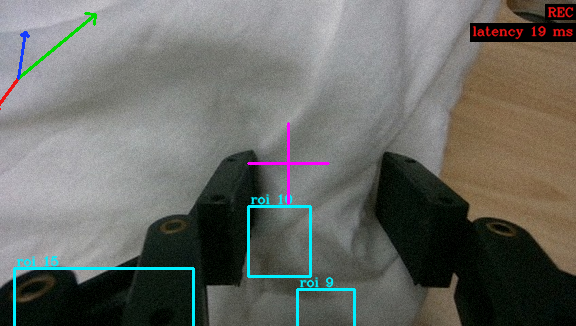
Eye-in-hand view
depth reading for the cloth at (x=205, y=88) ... 12.8 centimetres
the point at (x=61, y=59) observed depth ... 12.6 centimetres
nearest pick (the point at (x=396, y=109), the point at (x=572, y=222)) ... the point at (x=396, y=109)
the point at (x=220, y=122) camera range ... 12.9 centimetres
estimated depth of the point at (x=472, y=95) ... 17.0 centimetres
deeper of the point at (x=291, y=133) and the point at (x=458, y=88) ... the point at (x=458, y=88)
